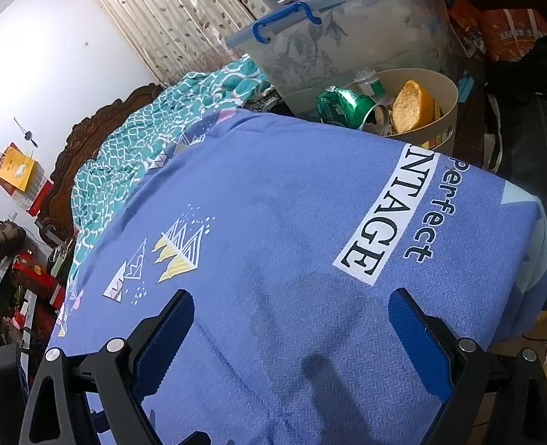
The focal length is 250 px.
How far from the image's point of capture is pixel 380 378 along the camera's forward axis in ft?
0.374

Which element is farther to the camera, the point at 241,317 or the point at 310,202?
the point at 310,202

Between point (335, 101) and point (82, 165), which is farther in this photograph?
point (82, 165)

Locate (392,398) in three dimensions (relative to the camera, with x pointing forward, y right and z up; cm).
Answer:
(10.3, 6.3, -9.6)

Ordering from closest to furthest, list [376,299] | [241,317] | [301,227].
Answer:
[376,299] → [241,317] → [301,227]

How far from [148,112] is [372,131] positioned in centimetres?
212.4

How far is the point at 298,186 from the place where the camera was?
0.262 meters

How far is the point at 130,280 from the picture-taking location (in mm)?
357

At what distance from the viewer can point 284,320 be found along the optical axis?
0.568 ft

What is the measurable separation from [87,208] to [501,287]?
2.065m

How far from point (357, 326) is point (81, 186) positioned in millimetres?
2208

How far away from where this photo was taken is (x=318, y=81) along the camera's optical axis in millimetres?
489

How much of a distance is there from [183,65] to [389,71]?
194.8cm

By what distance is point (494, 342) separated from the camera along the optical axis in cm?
9.1

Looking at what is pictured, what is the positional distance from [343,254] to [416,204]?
0.227 ft

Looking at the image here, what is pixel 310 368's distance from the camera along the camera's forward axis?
0.460 ft

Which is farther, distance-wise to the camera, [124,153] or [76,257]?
[124,153]

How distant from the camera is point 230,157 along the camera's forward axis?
409mm

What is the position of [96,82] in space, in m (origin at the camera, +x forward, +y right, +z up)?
(1.697, -1.704, 1.321)

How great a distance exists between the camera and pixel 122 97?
1.923m

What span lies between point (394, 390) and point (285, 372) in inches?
2.79

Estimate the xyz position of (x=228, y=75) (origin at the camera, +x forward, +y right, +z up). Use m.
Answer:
(0.829, -0.177, 0.549)

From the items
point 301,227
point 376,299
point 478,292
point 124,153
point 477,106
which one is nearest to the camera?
point 478,292
